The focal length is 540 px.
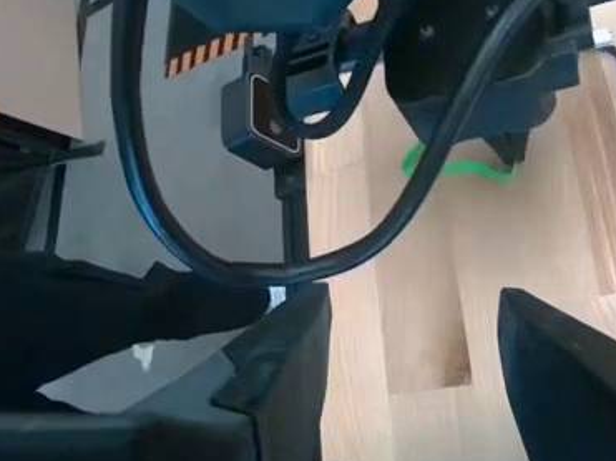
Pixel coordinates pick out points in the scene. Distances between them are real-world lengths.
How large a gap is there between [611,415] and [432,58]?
0.416 feet

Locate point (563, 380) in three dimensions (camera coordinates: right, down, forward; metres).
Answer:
(0.037, 0.022, 0.075)

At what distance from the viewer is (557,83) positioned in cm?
15.3

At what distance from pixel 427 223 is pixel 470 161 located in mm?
41

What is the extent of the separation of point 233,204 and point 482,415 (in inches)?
51.95

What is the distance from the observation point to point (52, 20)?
7.410 ft

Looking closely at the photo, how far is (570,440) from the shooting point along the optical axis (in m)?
0.07

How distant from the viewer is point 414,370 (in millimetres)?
276

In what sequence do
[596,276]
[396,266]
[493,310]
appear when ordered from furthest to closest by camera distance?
1. [396,266]
2. [493,310]
3. [596,276]

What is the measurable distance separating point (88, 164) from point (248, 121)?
1.87 meters

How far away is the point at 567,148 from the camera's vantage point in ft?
0.84

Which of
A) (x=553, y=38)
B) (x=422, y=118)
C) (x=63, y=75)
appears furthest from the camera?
(x=63, y=75)

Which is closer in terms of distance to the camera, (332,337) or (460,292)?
(460,292)

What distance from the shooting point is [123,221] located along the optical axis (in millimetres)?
1810

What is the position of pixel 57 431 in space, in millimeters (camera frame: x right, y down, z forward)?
(-16, 13, 37)

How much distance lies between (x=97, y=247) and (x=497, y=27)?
1.87m

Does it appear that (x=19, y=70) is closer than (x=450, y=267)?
No

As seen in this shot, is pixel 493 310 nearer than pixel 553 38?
No

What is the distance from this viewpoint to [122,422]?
0.04 meters

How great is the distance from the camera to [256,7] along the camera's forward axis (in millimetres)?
132

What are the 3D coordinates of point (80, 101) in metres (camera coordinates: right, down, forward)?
(-0.879, -0.504, 2.182)

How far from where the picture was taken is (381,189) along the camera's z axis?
12.42 inches

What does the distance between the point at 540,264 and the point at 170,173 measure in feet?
5.20
